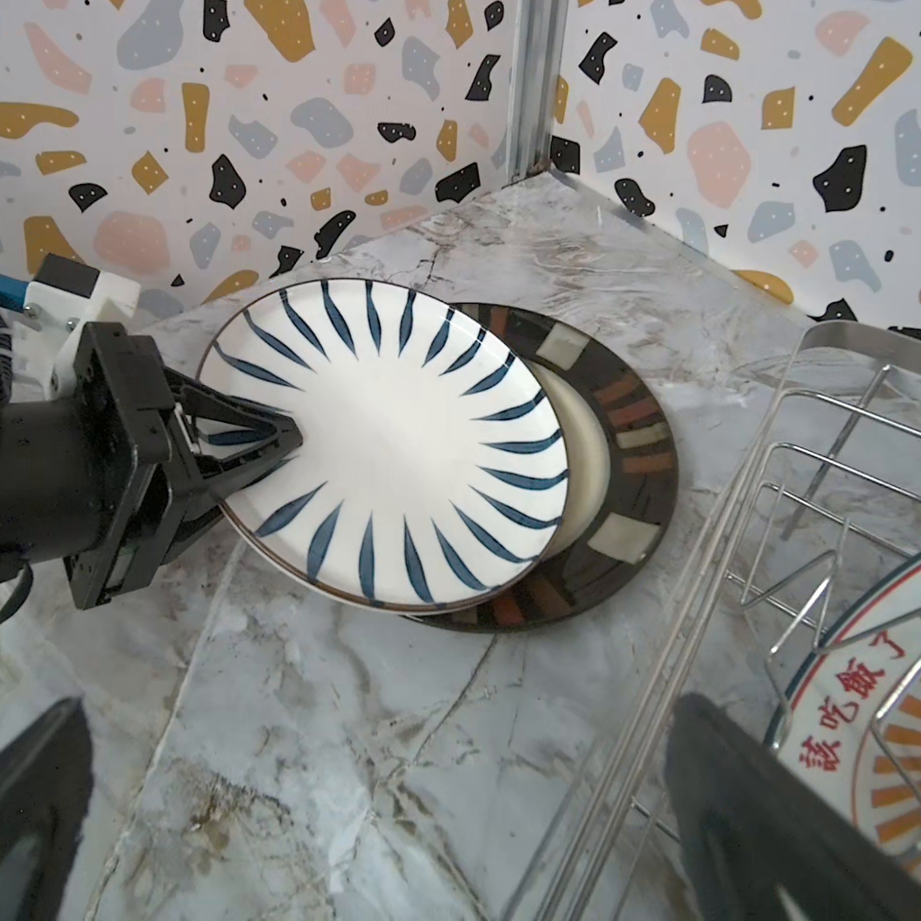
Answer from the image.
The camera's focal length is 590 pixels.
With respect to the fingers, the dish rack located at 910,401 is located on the right.
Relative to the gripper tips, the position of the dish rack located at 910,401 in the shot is higher.
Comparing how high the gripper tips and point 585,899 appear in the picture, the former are higher.
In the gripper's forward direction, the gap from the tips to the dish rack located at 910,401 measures 26.3 centimetres.
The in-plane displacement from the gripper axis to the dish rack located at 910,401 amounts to 33.8 centimetres to the right and 8.4 centimetres down.
